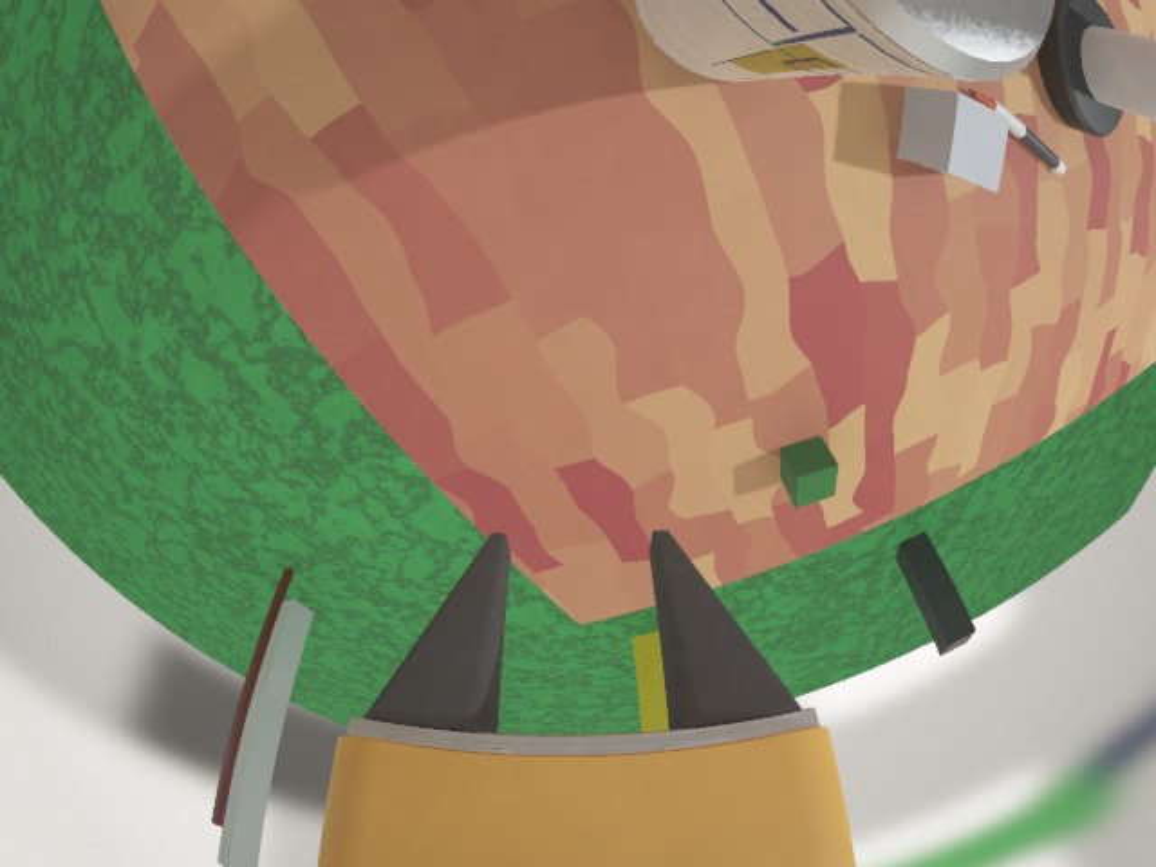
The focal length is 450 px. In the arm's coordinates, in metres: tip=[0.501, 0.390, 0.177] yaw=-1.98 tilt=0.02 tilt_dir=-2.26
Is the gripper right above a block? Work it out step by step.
Block: pixel (808, 472)
Going straight down, the gripper lands at: (572, 375)
Error right in the picture ≈ 0.127 m
Error up in the picture ≈ -0.047 m
Picture right, in the arm's axes = (cos(yaw), sin(yaw)) = (cos(-1.98), sin(-1.98)) = (-0.398, -0.917)
Picture up, in the arm's axes = (-sin(yaw), cos(yaw)) = (0.917, -0.398)
Move = error right × picture right + error up × picture up = 0.127 × (-0.398, -0.917) + (-0.047) × (0.917, -0.398) = (-0.094, -0.098) m
New position = tip + move = (0.501, 0.390) + (-0.094, -0.098) = (0.407, 0.292) m
Length of the move = √((-0.094)² + (-0.098)²) = 0.136 m
Lined up (within 0.02 m)? 0.136 ≥ 0.02, so no
